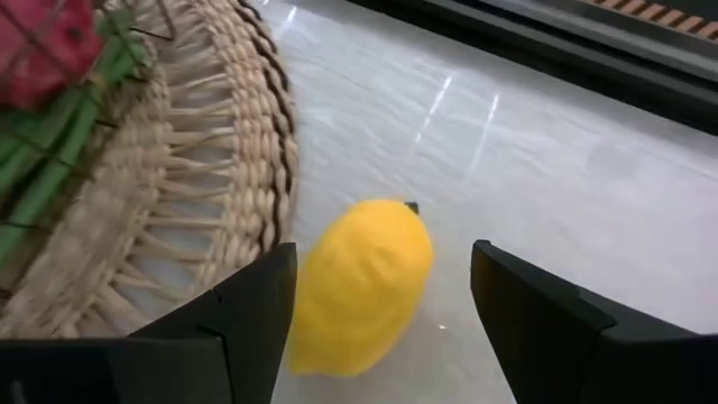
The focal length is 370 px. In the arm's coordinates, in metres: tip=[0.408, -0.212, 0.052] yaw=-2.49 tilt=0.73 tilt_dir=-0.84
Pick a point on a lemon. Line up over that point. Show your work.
Lemon: at (362, 275)
Spot straight below the gripper: (393, 265)
Gap right in the image ≈ -0.010 m
Gap up in the image ≈ -0.004 m
Image right, in the arm's axes = (cos(yaw), sin(yaw)) = (cos(-2.49), sin(-2.49)) = (-0.795, -0.606)
Image up, in the arm's axes = (-sin(yaw), cos(yaw)) = (0.606, -0.795)
Move = gap right · image right + gap up · image up = -0.010 · (-0.795, -0.606) + (-0.004) · (0.606, -0.795) = (0.006, 0.009) m
Target = tip + move = (0.408, -0.212) + (0.006, 0.009) = (0.414, -0.203) m
Distance to move = √(0.006² + 0.009²) = 0.011 m
Lined up already (within 0.02 m)? 0.011 < 0.02, so yes
